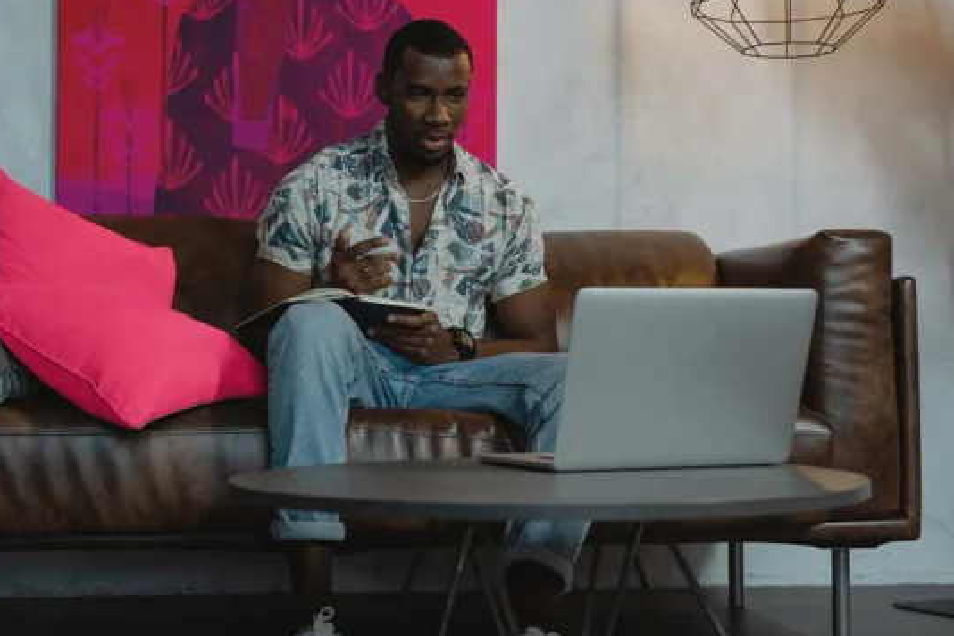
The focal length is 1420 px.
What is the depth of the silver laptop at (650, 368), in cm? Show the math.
Edges: (484, 455), (790, 455)
True size ≈ 31.9 cm
Size in pixels = 790 − 484 = 306 px
Distance = focal length × true size / size in pixels = 1420 × 31.9 / 306 = 148.0 cm
